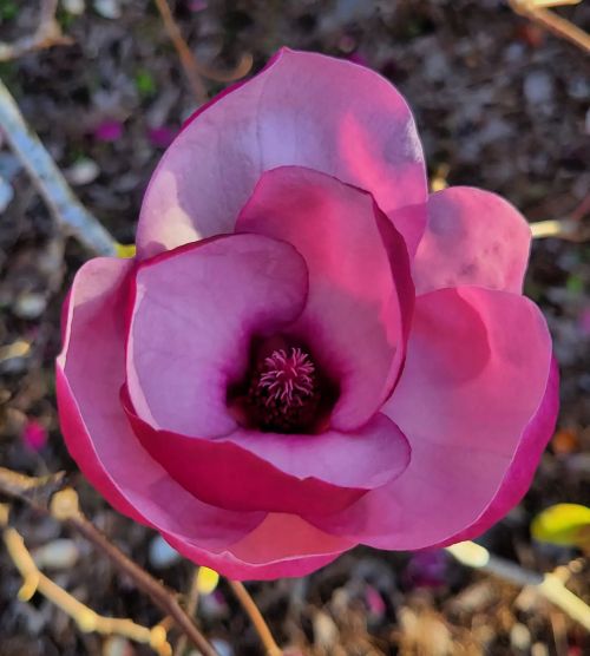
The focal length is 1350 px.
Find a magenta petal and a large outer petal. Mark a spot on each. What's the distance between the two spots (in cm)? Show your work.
Magenta petal: pixel (286, 135), depth ≈ 39.9 cm
Large outer petal: pixel (137, 468), depth ≈ 38.5 cm
Gap in the image plane ≈ 10.6 cm
Depth gap = 39.9 − 38.5 = 1.4 cm
Total distance = √(gap in the image plane² + depth gap²) = √(10.6² + 1.4²) = 10.7 cm
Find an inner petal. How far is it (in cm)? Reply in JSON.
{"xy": [342, 282], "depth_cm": 40.3}
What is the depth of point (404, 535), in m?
0.38
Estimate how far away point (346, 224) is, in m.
0.39
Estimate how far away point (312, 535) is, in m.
0.39
